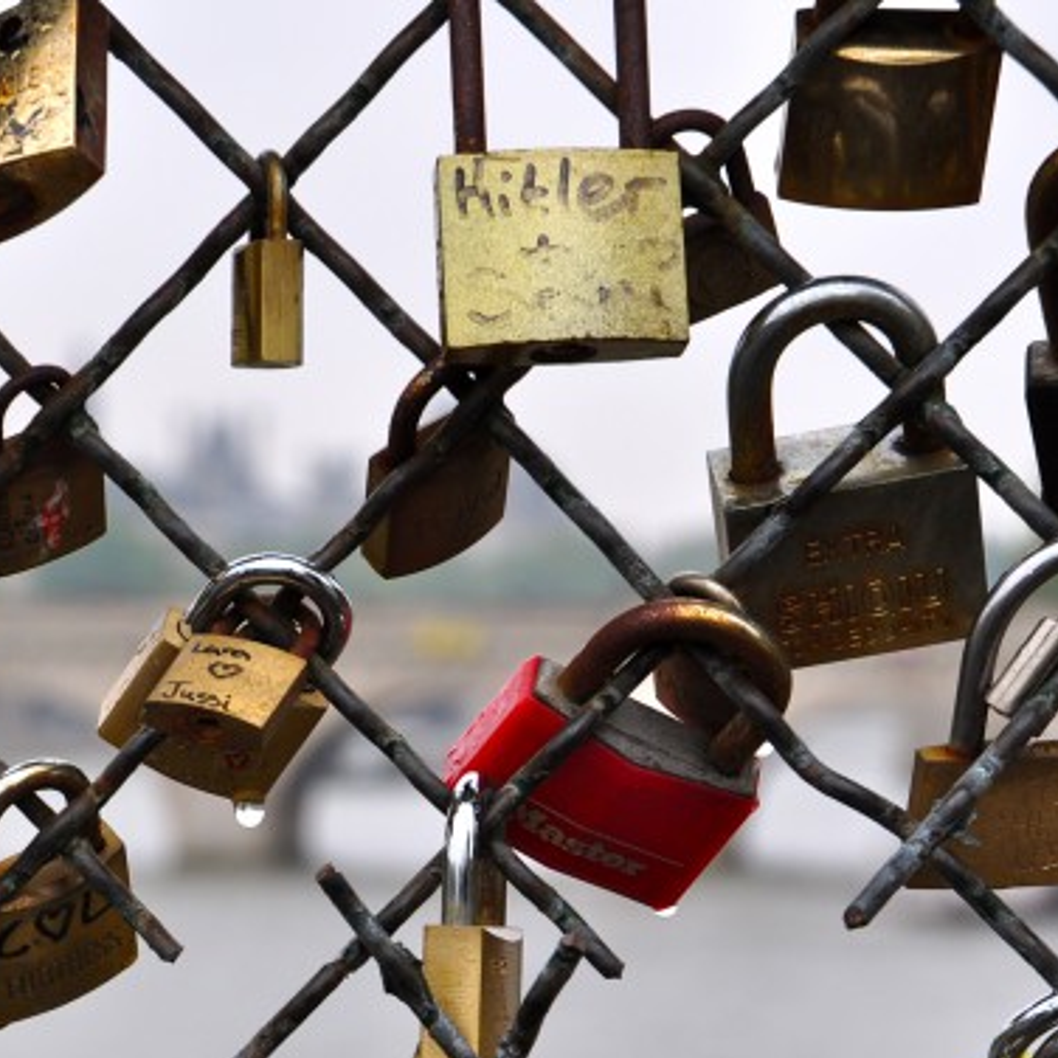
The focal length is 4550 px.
**Question:** Could you tell me how long the large brass lock at (x=868, y=510) is in the real world?
a: 5 centimeters
b: 3 centimeters
**Answer:** a

**Question:** 1.9 centimeters of clearance, enough for the large brass lock at (x=868, y=510)?
a: No
b: Yes
**Answer:** a

**Question:** What distance separates the red padlock at (x=631, y=755) from the large brass lock at (x=868, y=510)?
a: 3 centimeters
b: 5 centimeters
**Answer:** b

**Question:** How much is the width of the red padlock at (x=631, y=755)?
a: 10 centimeters
b: 4 centimeters
c: 5 centimeters
d: 7 centimeters
**Answer:** b

